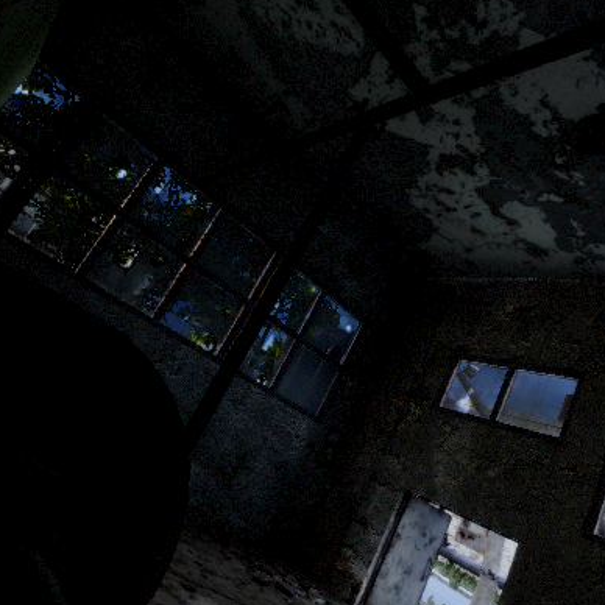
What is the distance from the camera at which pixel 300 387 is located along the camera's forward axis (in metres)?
12.1

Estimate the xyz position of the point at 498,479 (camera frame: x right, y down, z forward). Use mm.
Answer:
(3214, 2906, 7892)

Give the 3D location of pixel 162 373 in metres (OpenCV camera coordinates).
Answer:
(-2.27, 1.18, 8.39)

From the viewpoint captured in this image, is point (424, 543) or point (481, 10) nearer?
point (481, 10)

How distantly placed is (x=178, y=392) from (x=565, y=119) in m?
7.04

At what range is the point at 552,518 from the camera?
6.97m

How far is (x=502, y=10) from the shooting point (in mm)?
5309

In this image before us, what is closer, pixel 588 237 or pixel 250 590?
pixel 250 590

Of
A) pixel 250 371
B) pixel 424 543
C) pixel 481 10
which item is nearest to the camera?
pixel 481 10

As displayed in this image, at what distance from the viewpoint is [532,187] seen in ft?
24.3

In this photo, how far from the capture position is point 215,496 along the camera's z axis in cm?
900

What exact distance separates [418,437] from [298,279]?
878cm

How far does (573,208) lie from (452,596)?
16.8 meters

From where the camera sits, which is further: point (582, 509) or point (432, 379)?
point (432, 379)

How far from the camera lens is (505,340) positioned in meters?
9.27

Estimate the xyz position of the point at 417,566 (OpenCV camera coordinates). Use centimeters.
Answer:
(217, 498, 913)

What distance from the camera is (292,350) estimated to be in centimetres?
984

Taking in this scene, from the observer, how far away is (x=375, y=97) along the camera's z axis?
7458 millimetres

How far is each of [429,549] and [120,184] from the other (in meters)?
10.4

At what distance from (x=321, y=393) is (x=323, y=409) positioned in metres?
1.02

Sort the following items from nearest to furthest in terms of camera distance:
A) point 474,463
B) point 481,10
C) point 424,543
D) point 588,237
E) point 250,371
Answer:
point 481,10 → point 588,237 → point 474,463 → point 424,543 → point 250,371

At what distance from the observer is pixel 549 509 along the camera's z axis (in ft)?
23.2

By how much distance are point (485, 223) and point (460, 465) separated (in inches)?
170
